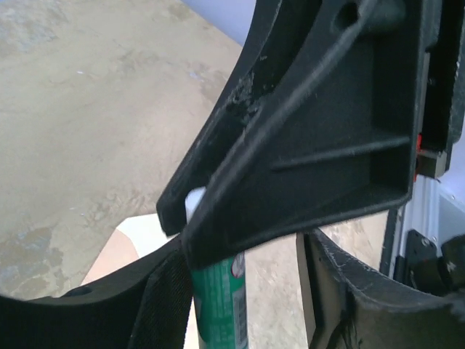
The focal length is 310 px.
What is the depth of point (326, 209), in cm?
10.8
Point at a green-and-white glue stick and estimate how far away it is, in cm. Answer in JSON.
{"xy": [219, 281], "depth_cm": 10.2}
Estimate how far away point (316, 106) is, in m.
0.097
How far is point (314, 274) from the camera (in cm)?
9.7
